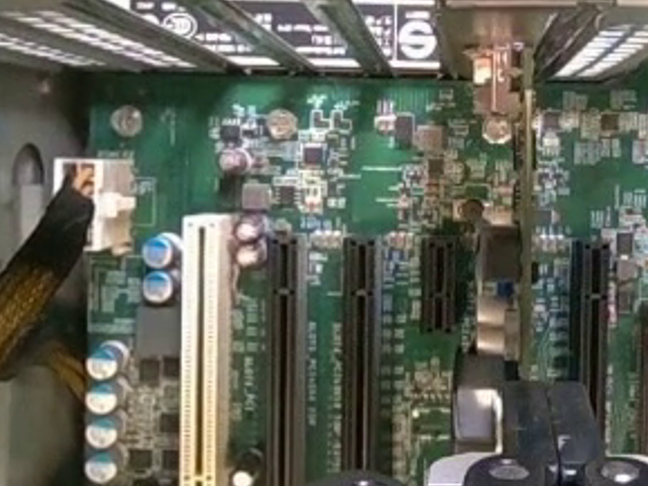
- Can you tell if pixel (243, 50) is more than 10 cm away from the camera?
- yes
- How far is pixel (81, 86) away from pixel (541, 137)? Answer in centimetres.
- ~12.8 cm
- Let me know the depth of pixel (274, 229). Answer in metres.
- ~0.247 m
